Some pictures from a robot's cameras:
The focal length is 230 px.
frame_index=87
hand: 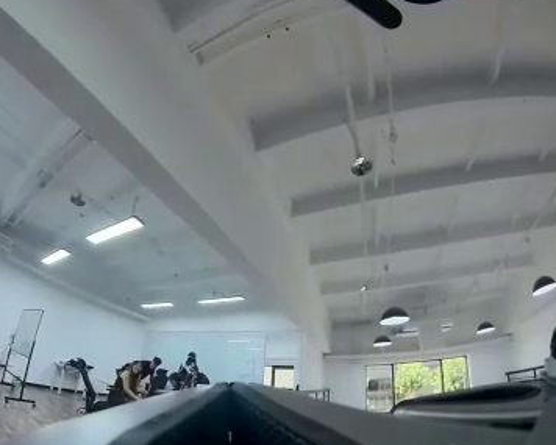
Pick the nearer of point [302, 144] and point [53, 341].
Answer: Point [302, 144], by the look of it.
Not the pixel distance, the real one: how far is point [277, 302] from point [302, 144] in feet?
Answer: About 6.7 ft.
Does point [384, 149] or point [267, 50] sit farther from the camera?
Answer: The farther one is point [384, 149].
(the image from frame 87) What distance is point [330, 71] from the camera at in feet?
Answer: Maybe 7.4 ft.
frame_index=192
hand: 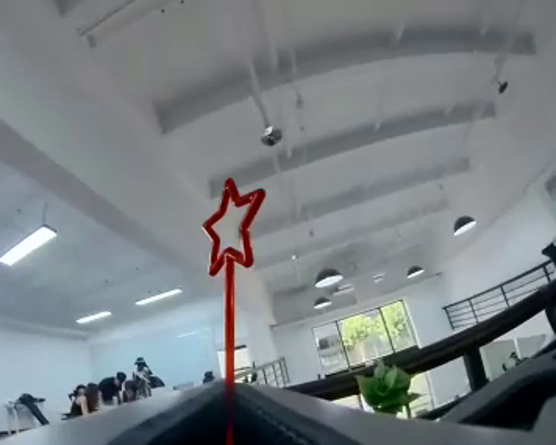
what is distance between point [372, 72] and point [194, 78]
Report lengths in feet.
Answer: Somewhere around 6.3 ft.
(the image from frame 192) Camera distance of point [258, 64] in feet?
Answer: Roughly 7.6 ft.
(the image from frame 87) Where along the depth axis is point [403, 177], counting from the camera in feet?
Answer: I'd say 11.4 ft.
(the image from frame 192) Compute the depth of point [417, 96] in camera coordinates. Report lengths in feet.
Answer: Roughly 10.8 ft from the viewpoint.
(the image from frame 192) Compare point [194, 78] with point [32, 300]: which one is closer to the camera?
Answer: Point [194, 78] sits closer.
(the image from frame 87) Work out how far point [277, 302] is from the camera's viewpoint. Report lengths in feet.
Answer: Close to 9.9 ft.
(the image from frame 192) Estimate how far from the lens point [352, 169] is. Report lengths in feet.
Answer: Roughly 14.1 ft from the viewpoint.
